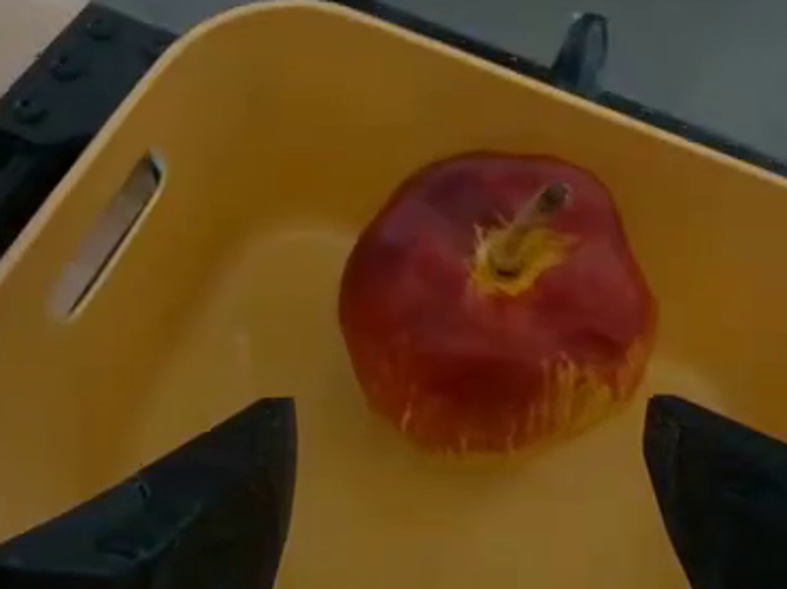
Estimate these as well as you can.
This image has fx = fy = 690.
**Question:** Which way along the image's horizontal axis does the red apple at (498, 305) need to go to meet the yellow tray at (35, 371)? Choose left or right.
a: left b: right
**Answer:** a

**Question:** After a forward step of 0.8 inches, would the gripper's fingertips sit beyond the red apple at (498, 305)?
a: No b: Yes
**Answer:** a

